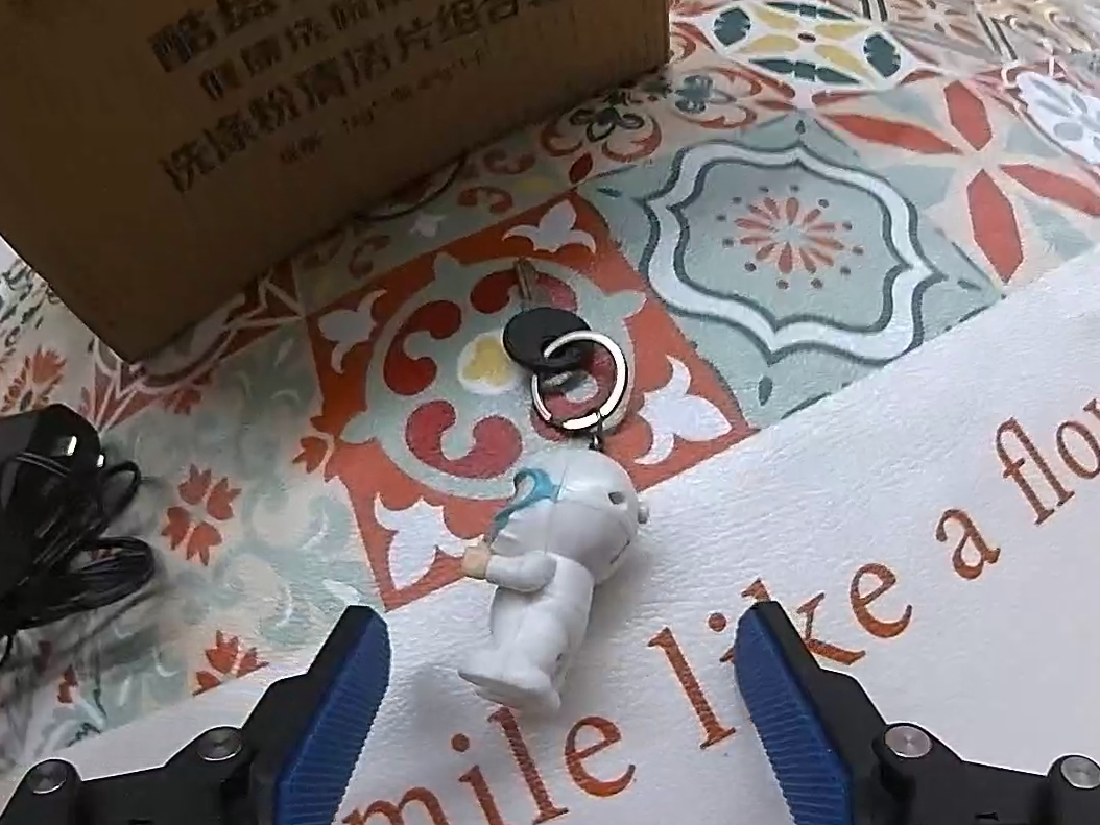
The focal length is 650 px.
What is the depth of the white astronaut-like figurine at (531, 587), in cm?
11.6
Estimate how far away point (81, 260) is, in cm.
14.7
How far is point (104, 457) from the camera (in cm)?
17.3
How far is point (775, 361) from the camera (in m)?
0.149
